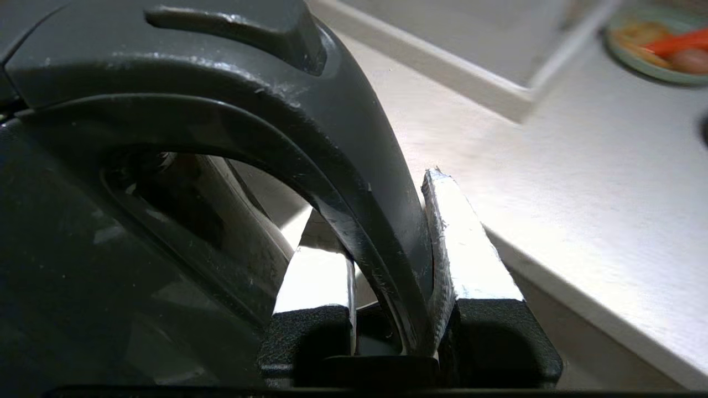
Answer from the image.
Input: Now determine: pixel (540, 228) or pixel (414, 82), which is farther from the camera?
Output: pixel (414, 82)
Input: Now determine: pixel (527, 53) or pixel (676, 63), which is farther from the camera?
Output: pixel (676, 63)
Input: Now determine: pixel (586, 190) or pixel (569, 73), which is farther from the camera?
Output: pixel (569, 73)
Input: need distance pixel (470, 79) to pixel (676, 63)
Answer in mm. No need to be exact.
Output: 329 millimetres
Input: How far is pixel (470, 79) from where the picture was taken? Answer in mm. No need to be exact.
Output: 520 millimetres
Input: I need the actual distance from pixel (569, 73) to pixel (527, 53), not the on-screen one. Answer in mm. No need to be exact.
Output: 178 millimetres
